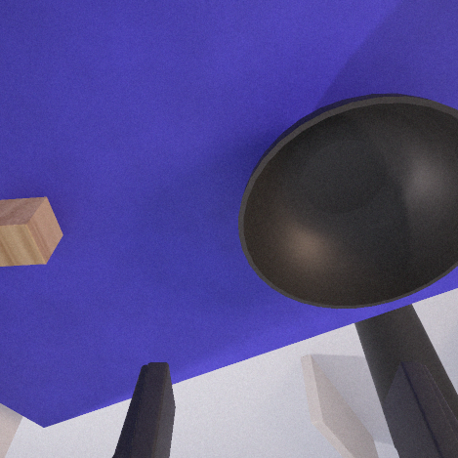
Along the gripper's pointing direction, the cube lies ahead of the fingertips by 133 millimetres.
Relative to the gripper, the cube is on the left.
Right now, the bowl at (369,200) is 185 millimetres from the gripper tips.
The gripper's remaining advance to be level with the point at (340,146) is 161 millimetres.
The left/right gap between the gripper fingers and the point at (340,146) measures 55 millimetres to the right.
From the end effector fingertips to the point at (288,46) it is 176 millimetres.
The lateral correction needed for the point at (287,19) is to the right.
